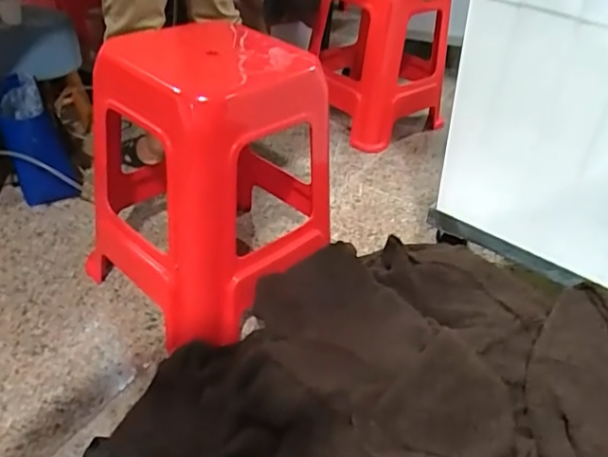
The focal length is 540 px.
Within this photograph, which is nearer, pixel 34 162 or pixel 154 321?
pixel 154 321

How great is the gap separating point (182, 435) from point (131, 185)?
1.791 feet

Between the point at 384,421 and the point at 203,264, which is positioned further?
the point at 203,264

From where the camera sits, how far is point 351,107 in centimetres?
187.2

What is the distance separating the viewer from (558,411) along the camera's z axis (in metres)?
0.792

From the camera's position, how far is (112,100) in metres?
0.929

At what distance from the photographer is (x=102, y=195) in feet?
3.463

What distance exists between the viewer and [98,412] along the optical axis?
0.931 meters

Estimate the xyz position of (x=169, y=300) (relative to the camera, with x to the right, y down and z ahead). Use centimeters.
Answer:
(-24.8, 13.1, 100.2)

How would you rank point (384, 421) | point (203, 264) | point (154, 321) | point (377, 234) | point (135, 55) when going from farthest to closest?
point (377, 234) → point (135, 55) → point (154, 321) → point (203, 264) → point (384, 421)

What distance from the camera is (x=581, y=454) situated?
747mm

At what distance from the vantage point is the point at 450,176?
3.695 feet

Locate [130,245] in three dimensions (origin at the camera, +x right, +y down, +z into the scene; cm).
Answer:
(-33.0, 3.1, 103.7)

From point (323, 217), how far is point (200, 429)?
49.7cm

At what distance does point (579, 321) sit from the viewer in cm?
89.1

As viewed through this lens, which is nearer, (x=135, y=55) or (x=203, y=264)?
(x=203, y=264)

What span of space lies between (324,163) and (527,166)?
399 millimetres

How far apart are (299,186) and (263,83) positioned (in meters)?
0.392

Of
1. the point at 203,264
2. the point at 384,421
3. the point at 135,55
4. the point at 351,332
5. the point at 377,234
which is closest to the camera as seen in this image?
the point at 384,421

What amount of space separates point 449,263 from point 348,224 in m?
0.460

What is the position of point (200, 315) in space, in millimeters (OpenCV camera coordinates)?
(-188, 157, 991)

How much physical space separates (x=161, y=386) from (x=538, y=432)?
603 millimetres

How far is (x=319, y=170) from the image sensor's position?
113.7 centimetres
